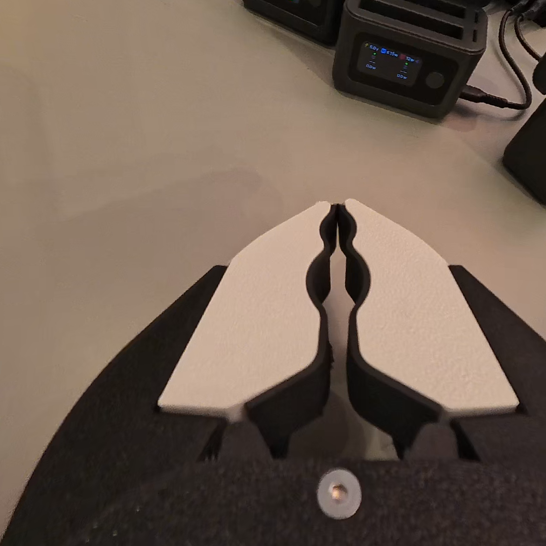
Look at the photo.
Along the viewing direction, how far away is pixel (20, 424), in inches? Roughly is fine.
6 inches

Can you estimate how far pixel (274, 65) is from pixel (391, 87), in inches? Roughly is fine.
3 inches

Less than 2 inches between the lens and pixel (155, 350)? True or false?
False

Taking 5 inches as the threshold, is pixel (321, 46) beyond it from the camera? True or false?
True

